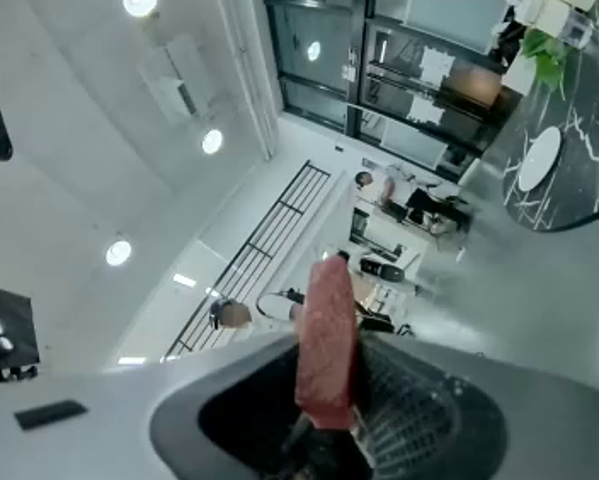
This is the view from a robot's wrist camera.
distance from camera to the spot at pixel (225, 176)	6.53 m
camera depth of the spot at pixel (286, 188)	6.27 m
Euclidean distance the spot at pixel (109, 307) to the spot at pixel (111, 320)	0.39 m
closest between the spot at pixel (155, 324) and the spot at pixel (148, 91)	The spot at pixel (148, 91)
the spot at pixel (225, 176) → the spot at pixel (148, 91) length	2.86 m
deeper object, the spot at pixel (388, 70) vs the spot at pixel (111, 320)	The spot at pixel (111, 320)
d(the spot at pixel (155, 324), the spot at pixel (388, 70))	7.27 m
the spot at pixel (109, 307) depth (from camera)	5.43 m
